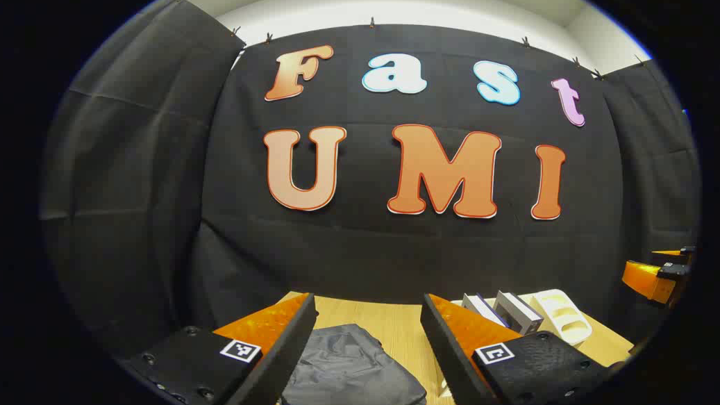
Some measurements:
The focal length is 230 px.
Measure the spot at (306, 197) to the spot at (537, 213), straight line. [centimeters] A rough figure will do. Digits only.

85

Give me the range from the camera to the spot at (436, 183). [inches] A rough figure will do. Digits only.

27

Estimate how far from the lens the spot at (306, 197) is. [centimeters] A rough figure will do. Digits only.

75

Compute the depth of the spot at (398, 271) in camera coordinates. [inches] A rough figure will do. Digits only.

30

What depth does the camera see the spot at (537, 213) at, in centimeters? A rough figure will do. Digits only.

63

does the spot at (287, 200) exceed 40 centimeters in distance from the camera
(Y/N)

Y

